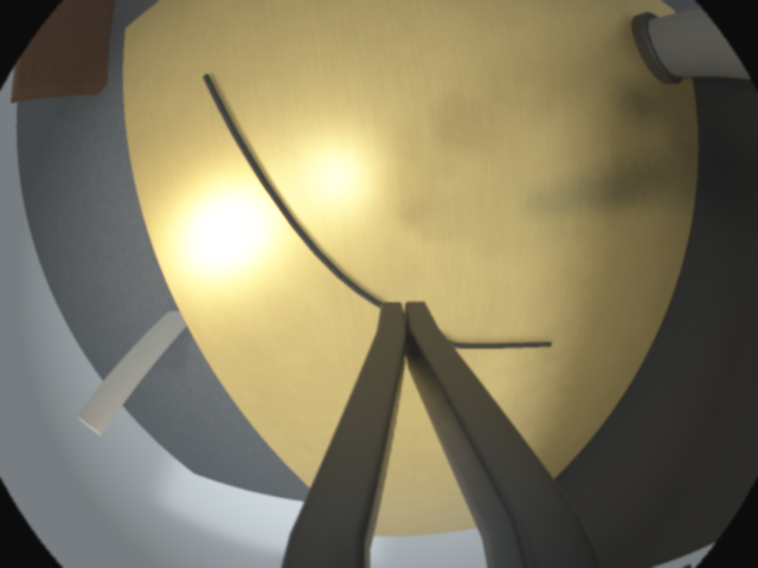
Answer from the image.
Camera view: pixel (x=327, y=187) left or right of the gripper? Answer: left
Sideways adjustment for pixel (x=289, y=170) in centimeters? Roughly is fine. Digits only. Use signs: + is left. Answer: +8
To aim at pixel (x=289, y=170), must I shift up or down in what my camera sees? Answer: up
For the fingers to point straight at pixel (x=291, y=1), how much horizontal and vertical travel is needed in centimeters? Roughly is fine. Digits only. Use signs: + is left and down. Answer: (+8, -22)
What distance along the pointing axis separates the jaws from pixel (x=291, y=1) in centimeters? Roughly is fine. Digits only. Answer: 12
